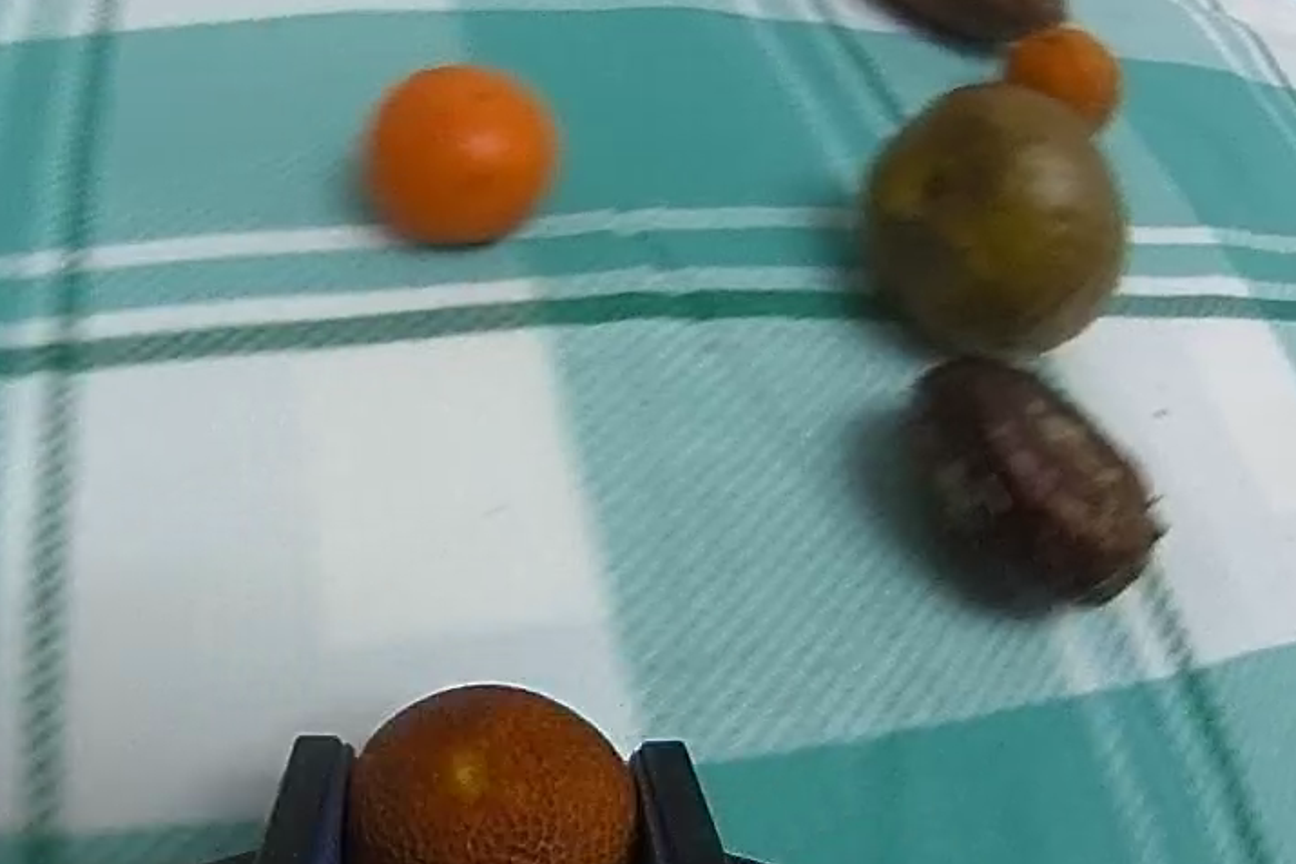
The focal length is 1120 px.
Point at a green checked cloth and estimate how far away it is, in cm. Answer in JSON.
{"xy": [173, 555], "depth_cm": 15.5}
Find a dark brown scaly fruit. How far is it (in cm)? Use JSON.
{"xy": [1032, 475], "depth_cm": 14.2}
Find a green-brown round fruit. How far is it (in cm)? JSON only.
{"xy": [992, 220], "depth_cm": 16.3}
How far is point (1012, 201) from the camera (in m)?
0.161
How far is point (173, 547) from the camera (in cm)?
15.6
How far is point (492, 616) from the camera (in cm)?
15.3
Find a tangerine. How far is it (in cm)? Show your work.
Position in the image: (463, 153)
Edges: (361, 155), (559, 155)
Span in the image = 559 − 361 = 198 px
Real span ≈ 3.4 cm
Distance = focal length × real span ÷ span in the image = 1120 × 3.4 ÷ 198 = 19.2 cm
